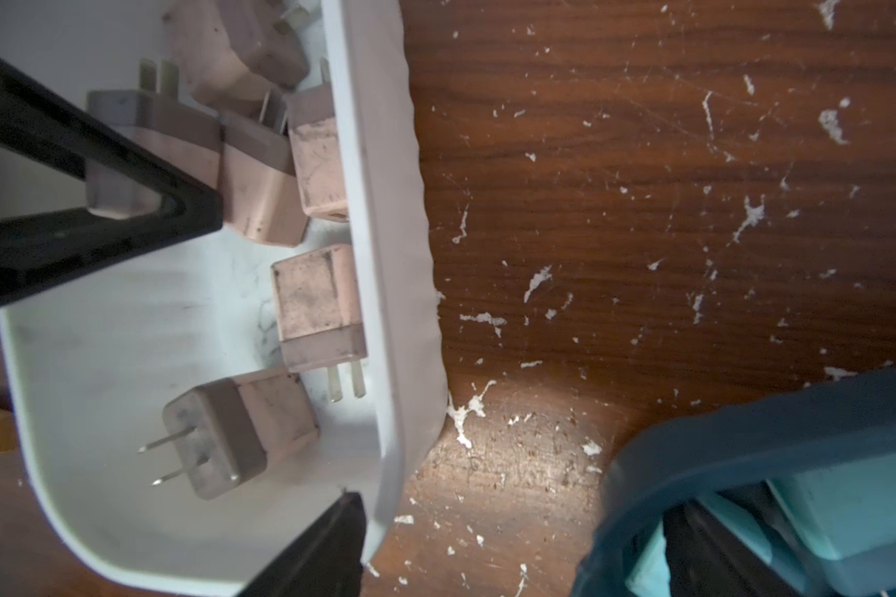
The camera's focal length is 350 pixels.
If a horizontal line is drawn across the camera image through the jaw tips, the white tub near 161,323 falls above it.
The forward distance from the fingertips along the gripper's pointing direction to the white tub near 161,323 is 9 cm.
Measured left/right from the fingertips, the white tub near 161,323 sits 17 cm to the left.
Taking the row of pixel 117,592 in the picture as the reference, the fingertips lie above it.
